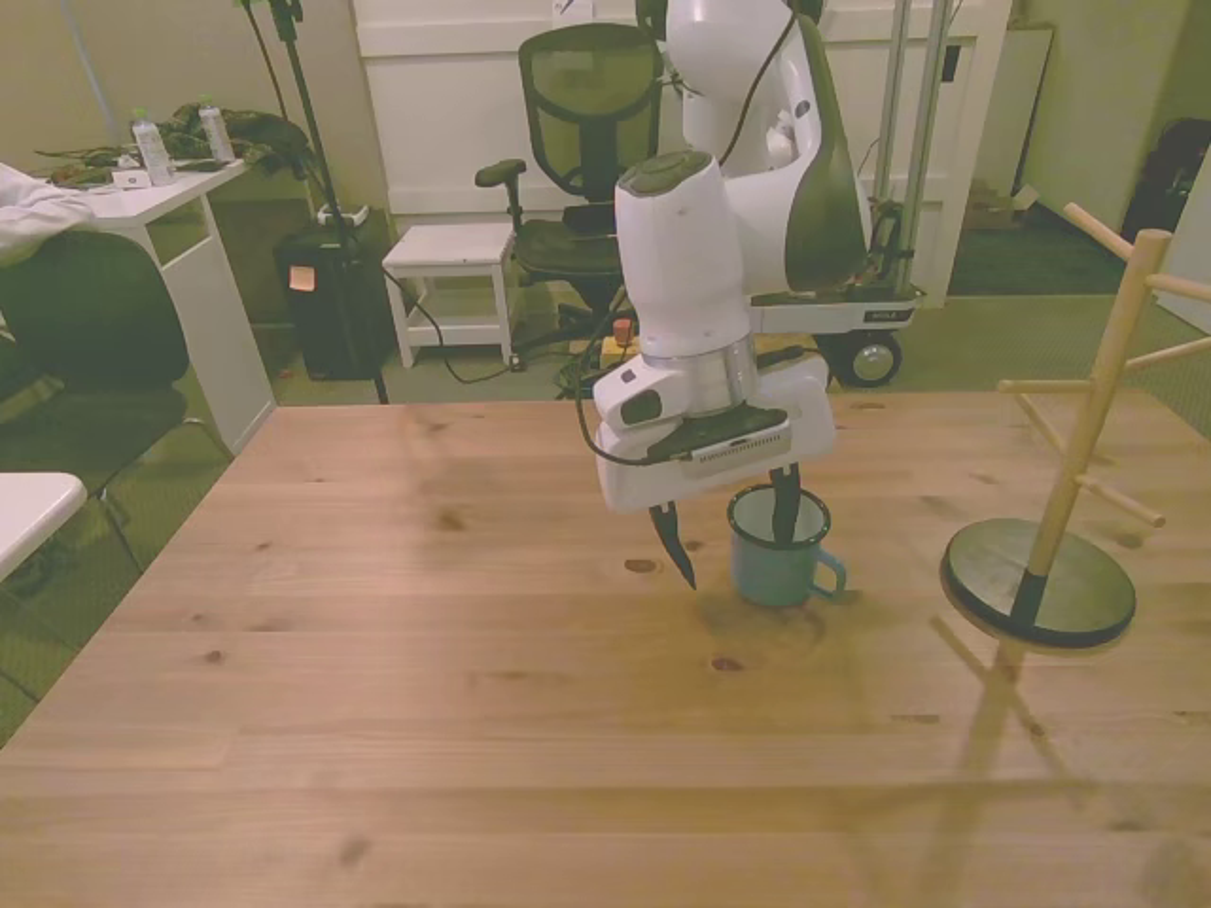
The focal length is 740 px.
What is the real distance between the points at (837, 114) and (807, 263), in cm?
13.2
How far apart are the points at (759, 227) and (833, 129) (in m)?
0.103
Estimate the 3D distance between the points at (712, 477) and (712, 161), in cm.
24.3
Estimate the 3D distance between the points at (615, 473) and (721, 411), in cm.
9.7
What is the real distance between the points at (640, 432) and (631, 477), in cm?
4.4
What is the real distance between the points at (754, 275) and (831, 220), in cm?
7.1
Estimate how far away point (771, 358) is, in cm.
59.4
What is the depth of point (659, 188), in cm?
50.3
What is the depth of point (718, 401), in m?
0.558
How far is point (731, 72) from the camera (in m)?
0.661
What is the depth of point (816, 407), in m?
0.605
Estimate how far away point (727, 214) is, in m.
0.521
